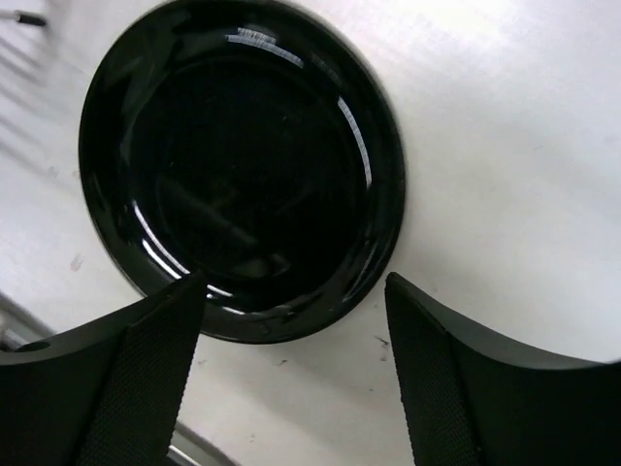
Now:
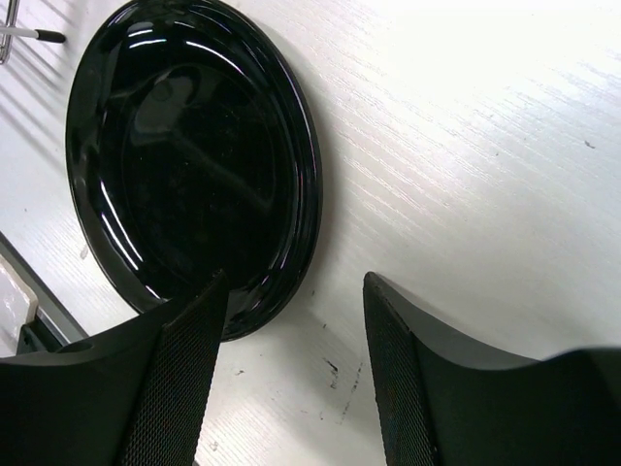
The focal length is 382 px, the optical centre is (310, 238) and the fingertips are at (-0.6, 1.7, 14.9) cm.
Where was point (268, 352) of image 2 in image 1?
[314, 339]
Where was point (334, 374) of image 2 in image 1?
[384, 348]
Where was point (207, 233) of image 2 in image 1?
[257, 238]
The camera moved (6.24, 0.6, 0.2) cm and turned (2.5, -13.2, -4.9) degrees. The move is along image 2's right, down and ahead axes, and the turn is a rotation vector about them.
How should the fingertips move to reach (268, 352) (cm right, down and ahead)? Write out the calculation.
Match in image 1: (314, 339)
Lens distortion: small
With the camera's turn undone = (314, 339) rotated by (-2.5, 13.2, 4.9) degrees = (394, 364)
Disparity in x = 394 - 268 = 126 px
Pixels from centre = 394 - 310 = 84 px
Depth = (focal length * move right - pixels from centre * move ahead) / disparity = (382 * 6.24 - 84 * 0.2) / 126 = (2383.68 - 16.8) / 126 = 2366.88 / 126 = 18.8 cm
Right of the camera = (x - centre x) * depth / focal length = (268 - 310) * 18.8 / 382 = -2.1 cm
Down from the camera = (y - centre y) * depth / focal length = (352 - 238) * 18.8 / 382 = 5.6 cm
From the fingertips = (right, down, depth) - fingertips = (-2.1, 5.6, 18.8) - (-0.6, 1.7, 14.9) = (-1.5, 3.9, 3.9) cm
Would closing now pinch that exact spot? no
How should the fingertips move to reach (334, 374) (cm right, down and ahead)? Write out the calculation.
Match in image 1: (384, 348)
Lens distortion: small
With the camera's turn undone = (384, 348) rotated by (-2.5, 13.2, 4.9) degrees = (471, 386)
Disparity in x = 471 - 334 = 137 px
Pixels from centre = 471 - 310 = 161 px
Depth = (focal length * move right - pixels from centre * move ahead) / disparity = (382 * 6.24 - 161 * 0.2) / 137 = (2383.68 - 32.2) / 137 = 2351.48 / 137 = 17.2 cm
Right of the camera = (x - centre x) * depth / focal length = (334 - 310) * 17.2 / 382 = 1.1 cm
Down from the camera = (y - centre y) * depth / focal length = (374 - 238) * 17.2 / 382 = 6.1 cm
From the fingertips = (right, down, depth) - fingertips = (1.1, 6.1, 17.2) - (-0.6, 1.7, 14.9) = (1.7, 4.4, 2.3) cm
Would closing now pinch that exact spot? no
